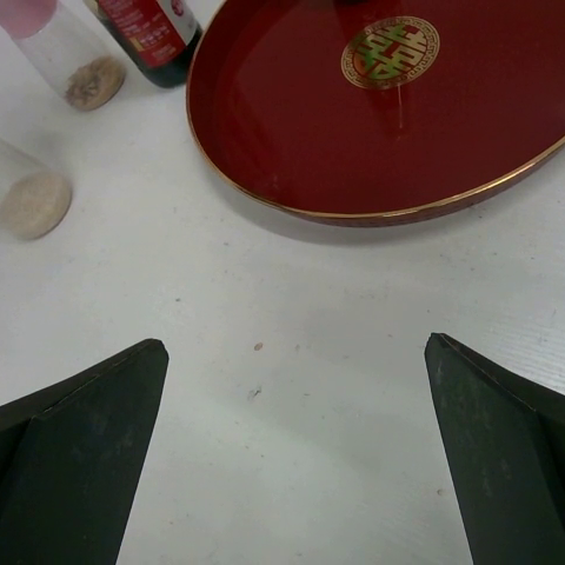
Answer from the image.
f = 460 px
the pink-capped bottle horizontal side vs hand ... Left
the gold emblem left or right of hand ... Right
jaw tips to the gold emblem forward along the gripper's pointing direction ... 256 millimeters
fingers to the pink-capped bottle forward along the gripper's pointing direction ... 312 millimeters
